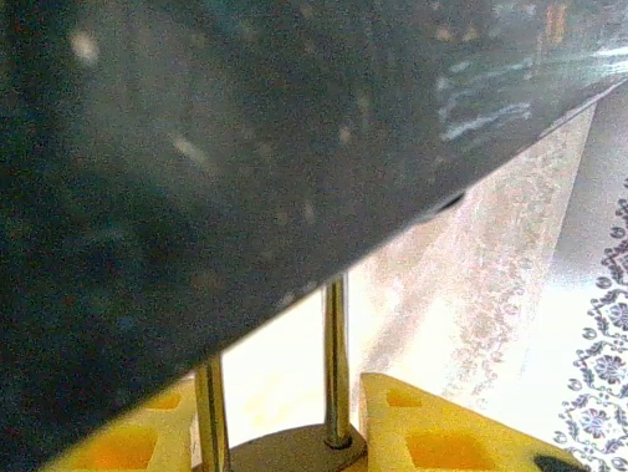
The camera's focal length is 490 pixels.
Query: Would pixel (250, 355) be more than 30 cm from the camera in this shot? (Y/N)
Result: N
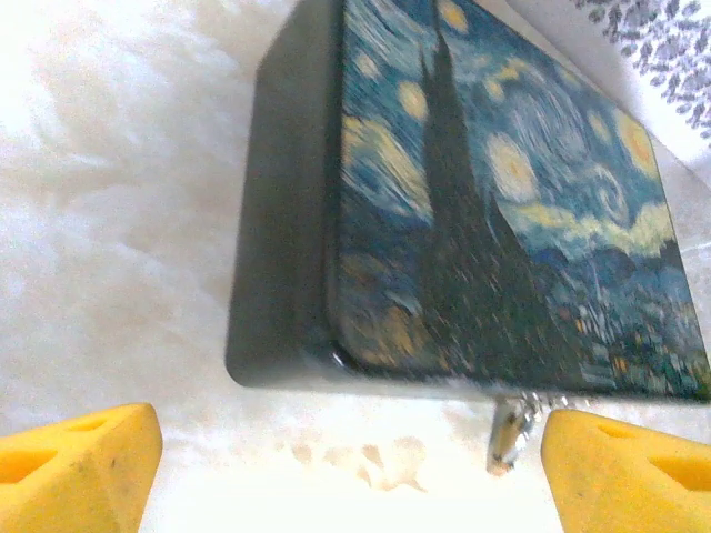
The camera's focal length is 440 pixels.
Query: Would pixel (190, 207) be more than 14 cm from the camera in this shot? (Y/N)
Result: Y
